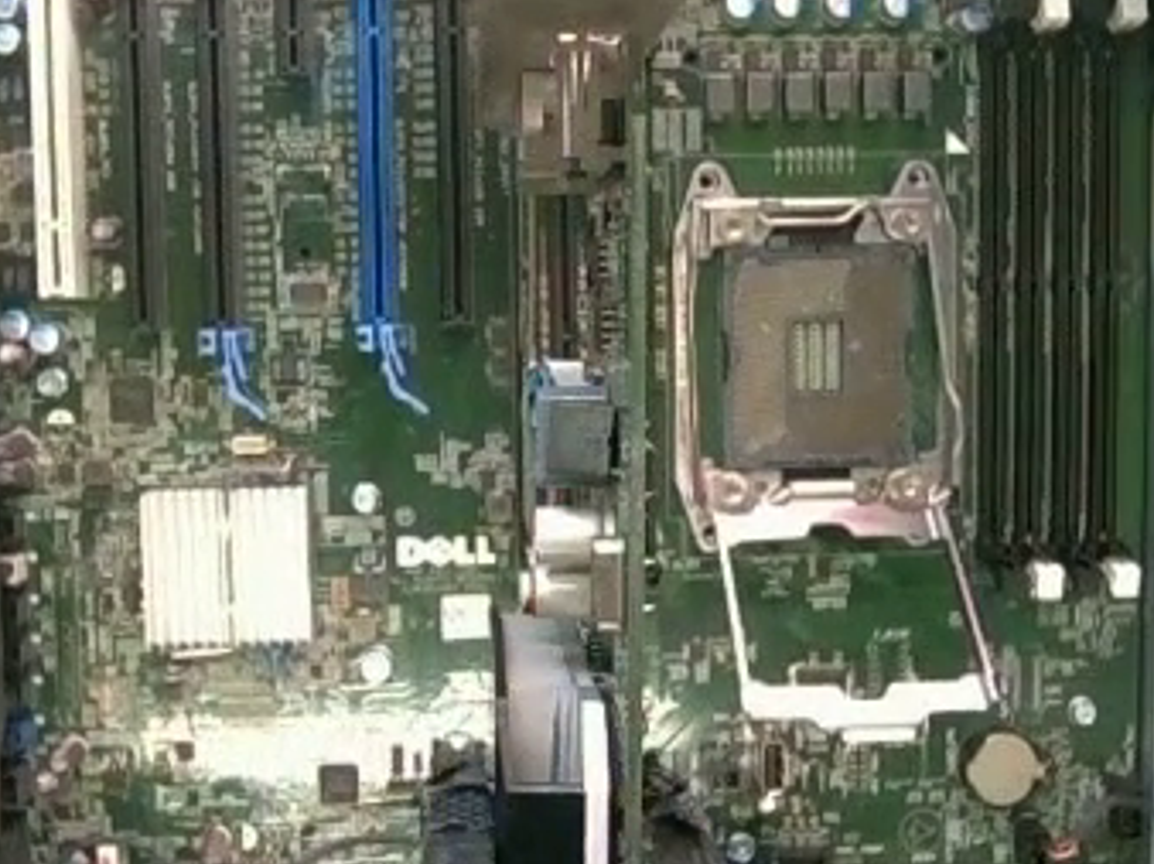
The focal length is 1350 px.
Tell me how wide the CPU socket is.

0.076m

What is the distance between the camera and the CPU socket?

0.358m

